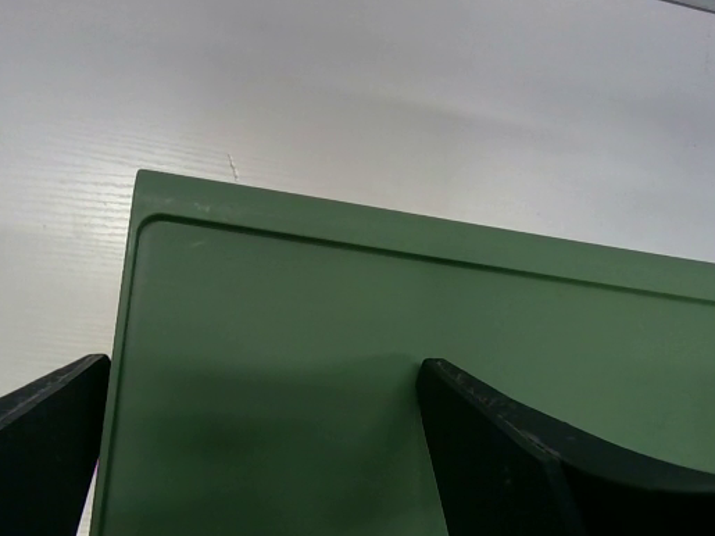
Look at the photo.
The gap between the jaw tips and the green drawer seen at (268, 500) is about 3cm.
